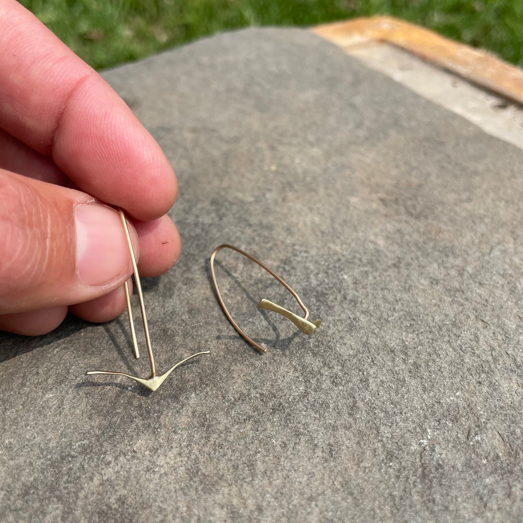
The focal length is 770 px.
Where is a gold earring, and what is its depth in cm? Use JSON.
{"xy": [153, 378], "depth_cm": 13.4}
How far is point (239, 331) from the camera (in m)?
0.14
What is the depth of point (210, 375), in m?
0.14
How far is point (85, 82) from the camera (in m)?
0.14
